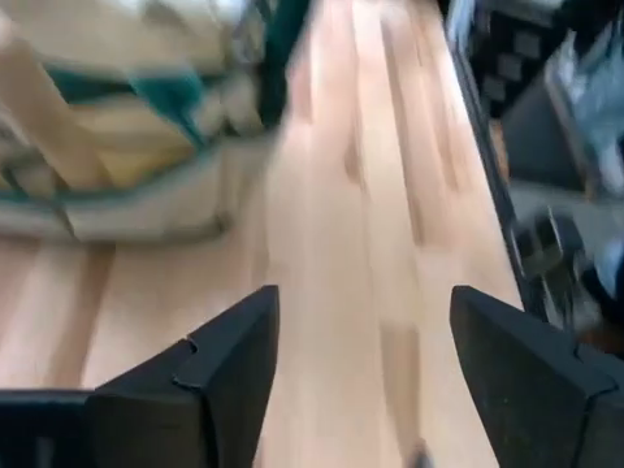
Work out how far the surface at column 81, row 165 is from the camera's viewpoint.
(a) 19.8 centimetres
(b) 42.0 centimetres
a

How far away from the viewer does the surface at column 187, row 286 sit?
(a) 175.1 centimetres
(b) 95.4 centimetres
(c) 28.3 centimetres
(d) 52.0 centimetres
c

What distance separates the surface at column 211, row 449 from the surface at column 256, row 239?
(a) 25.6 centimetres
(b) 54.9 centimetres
a

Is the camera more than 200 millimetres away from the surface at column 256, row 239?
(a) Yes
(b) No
a

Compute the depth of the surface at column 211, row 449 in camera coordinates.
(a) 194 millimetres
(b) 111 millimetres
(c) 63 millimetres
c

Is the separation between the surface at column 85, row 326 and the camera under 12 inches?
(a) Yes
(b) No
a

